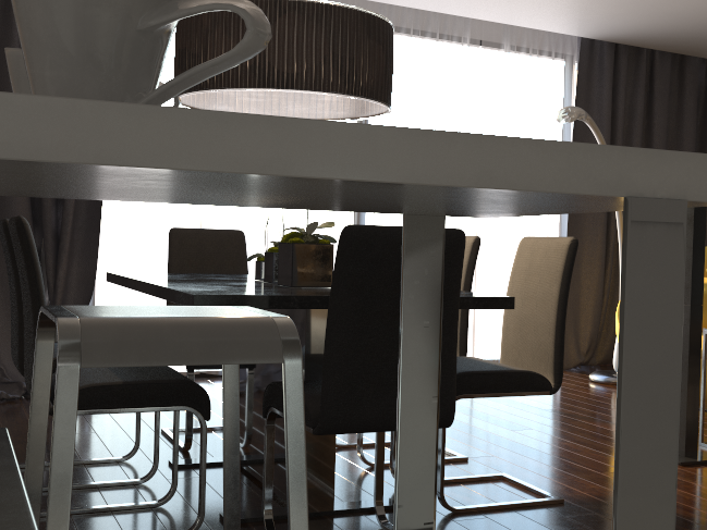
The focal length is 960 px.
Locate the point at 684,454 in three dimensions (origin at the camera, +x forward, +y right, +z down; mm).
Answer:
(4197, 1463, 838)

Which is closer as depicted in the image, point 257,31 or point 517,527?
point 257,31

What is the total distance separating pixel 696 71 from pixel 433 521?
7.17 meters

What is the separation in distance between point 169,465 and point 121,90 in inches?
131

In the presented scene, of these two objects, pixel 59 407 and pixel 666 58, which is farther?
pixel 666 58

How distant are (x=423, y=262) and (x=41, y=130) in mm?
849

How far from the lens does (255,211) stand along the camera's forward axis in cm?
640

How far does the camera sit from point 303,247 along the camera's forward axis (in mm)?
3227

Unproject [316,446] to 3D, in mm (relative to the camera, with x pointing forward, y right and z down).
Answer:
(3195, -123, 606)

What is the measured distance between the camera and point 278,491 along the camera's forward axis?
134 inches

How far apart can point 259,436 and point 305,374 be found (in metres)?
0.56

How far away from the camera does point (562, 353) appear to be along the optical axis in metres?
3.43

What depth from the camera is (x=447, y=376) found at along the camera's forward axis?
2668 millimetres

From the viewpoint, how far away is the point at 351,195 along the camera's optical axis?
0.89 m

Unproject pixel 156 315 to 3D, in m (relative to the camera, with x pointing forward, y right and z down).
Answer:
(1.42, -0.29, 0.07)

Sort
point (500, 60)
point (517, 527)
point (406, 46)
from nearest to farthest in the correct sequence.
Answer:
point (517, 527) < point (406, 46) < point (500, 60)

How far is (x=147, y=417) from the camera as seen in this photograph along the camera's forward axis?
489cm

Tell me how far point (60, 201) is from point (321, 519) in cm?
329

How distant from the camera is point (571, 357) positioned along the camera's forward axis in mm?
7263

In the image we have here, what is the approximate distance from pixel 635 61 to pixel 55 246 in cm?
465

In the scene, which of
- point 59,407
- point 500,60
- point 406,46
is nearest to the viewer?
point 59,407

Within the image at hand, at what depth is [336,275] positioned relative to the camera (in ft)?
8.24

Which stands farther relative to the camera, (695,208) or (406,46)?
(406,46)
